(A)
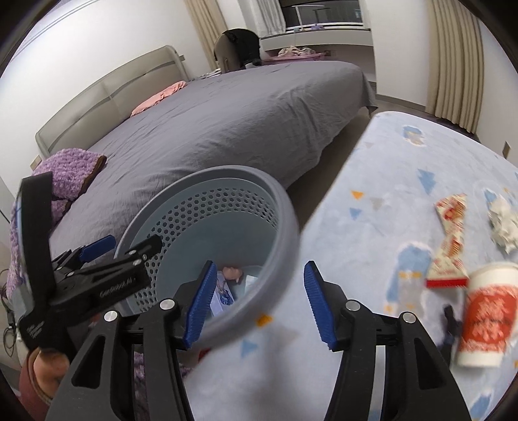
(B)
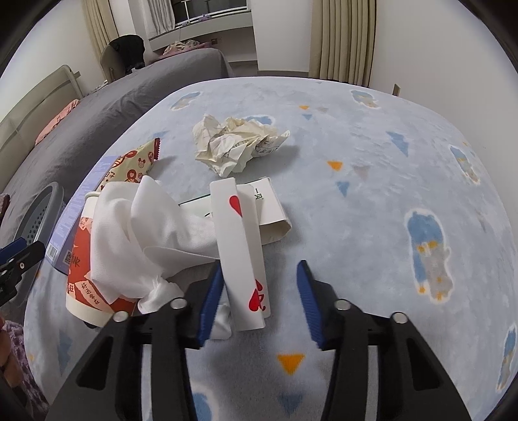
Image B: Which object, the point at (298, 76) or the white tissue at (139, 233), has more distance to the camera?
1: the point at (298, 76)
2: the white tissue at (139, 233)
1
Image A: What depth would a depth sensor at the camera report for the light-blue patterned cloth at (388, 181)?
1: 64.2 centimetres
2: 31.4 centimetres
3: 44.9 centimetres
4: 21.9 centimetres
4
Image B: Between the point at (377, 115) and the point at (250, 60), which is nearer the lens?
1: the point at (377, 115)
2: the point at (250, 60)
1
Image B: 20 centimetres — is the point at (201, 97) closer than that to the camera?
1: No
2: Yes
1
